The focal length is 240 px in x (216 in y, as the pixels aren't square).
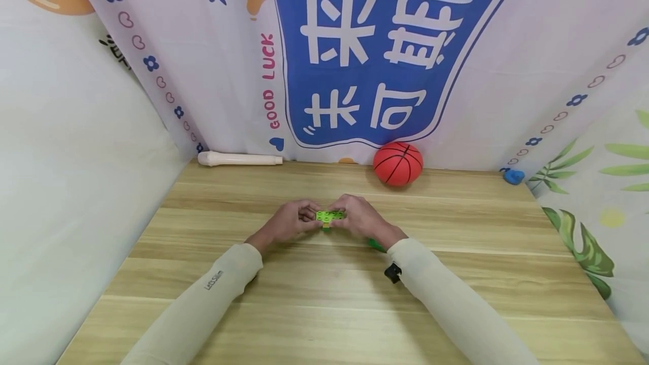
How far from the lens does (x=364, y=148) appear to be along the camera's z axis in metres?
0.697

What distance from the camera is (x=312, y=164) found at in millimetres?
745

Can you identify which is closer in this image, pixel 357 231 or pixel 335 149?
pixel 357 231

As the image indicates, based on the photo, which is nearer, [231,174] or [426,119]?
[426,119]

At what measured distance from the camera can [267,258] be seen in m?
0.526

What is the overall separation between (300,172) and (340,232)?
24.6 cm

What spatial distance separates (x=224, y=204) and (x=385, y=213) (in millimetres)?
410

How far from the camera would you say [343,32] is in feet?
1.371

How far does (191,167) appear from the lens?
702 millimetres

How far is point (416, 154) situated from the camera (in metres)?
0.627

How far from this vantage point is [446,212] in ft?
2.048

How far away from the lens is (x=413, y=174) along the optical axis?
0.622 meters

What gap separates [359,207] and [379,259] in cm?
16.0

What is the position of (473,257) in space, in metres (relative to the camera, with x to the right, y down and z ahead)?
(0.325, 0.191, 0.561)

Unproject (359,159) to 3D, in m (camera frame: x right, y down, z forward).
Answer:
(0.084, -0.080, 0.739)

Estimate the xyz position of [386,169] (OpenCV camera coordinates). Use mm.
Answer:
(138, -40, 627)

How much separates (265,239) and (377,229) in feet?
0.703

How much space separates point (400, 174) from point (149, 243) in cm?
61.0

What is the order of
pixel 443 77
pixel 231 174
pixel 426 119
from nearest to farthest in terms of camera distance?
pixel 443 77
pixel 426 119
pixel 231 174

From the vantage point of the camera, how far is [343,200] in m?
0.511

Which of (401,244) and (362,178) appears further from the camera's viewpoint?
(362,178)

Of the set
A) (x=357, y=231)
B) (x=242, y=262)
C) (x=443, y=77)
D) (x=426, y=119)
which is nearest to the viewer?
(x=242, y=262)

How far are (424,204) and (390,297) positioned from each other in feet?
0.893
